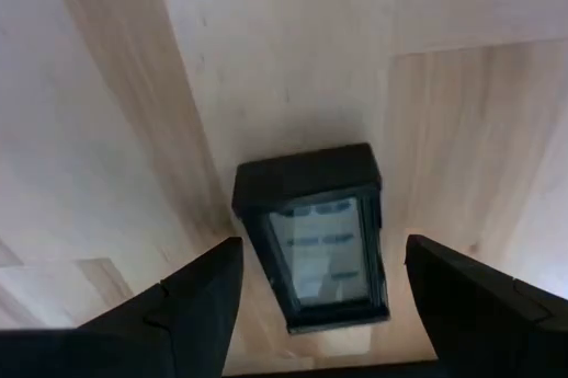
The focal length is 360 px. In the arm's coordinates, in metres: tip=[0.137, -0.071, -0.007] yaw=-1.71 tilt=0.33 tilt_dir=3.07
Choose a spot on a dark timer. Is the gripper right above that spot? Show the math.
Dark timer: pixel (317, 235)
Where the gripper would land: (333, 254)
Gap right in the picture: about -0.006 m
Gap up in the picture: about 0.013 m
Picture right, in the arm's axes = (cos(yaw), sin(yaw)) = (cos(-1.71), sin(-1.71)) = (-0.139, -0.990)
Picture up, in the arm's axes = (-sin(yaw), cos(yaw)) = (0.990, -0.139)
Move = gap right * picture right + gap up * picture up = -0.006 * (-0.139, -0.990) + 0.013 * (0.990, -0.139) = (0.014, 0.004) m
Goal = tip + move = (0.137, -0.071) + (0.014, 0.004) = (0.151, -0.067) m
Distance to move = sqrt(0.014^2 + 0.004^2) = 0.015 m
Lined up (within 0.02 m)? 0.015 < 0.02, so yes
